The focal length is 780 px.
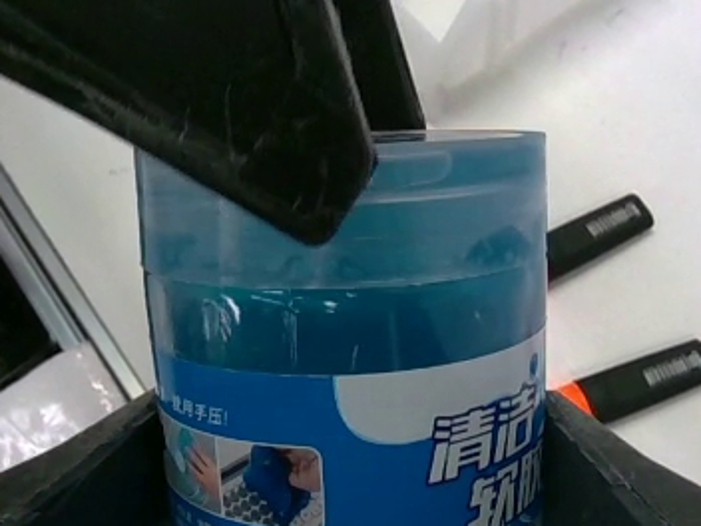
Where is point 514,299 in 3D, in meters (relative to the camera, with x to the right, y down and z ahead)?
(0.023, 0.005, 0.108)

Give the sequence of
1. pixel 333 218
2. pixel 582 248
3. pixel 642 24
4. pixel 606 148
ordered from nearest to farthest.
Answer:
pixel 333 218 < pixel 582 248 < pixel 606 148 < pixel 642 24

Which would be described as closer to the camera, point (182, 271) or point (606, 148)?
point (182, 271)

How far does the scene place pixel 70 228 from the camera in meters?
0.49

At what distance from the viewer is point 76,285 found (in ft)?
1.56

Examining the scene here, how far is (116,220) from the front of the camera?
0.49 metres

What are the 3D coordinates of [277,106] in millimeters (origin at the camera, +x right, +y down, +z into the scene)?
(-8, -17, 85)

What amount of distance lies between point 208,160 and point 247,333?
0.98 inches

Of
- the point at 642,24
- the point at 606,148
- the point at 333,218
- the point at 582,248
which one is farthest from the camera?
the point at 642,24

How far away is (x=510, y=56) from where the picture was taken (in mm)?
507

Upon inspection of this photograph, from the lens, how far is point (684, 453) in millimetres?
390

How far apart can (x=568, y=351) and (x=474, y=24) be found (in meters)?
0.19

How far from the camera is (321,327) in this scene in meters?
0.10

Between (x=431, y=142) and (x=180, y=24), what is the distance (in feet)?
0.11

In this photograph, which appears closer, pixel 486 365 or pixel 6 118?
pixel 486 365

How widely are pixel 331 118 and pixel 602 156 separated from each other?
41.8cm

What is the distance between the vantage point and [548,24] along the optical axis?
20.20 inches

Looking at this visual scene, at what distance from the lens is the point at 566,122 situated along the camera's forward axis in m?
0.48

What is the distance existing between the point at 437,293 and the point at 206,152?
34 millimetres

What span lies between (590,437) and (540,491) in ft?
0.06

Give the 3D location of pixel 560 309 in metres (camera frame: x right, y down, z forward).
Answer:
(0.118, 0.026, 0.432)

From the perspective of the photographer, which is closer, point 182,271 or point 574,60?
point 182,271

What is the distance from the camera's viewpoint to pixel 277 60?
0.274ft
